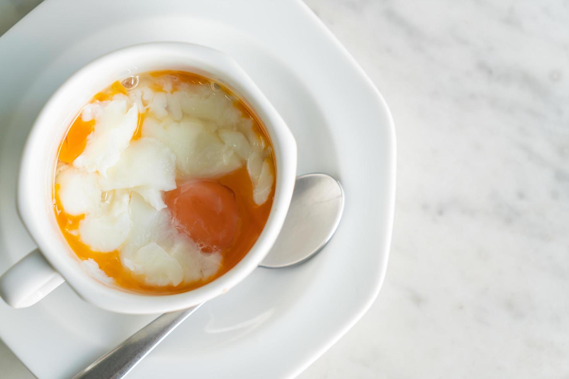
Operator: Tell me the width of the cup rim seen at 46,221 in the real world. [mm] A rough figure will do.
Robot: approximately 81 millimeters
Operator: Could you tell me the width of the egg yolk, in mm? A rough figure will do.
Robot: approximately 25 millimeters
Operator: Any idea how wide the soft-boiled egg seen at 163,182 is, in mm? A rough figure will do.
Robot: approximately 70 millimeters
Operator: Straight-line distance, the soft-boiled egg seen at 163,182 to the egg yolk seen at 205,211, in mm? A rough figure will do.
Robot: approximately 17 millimeters
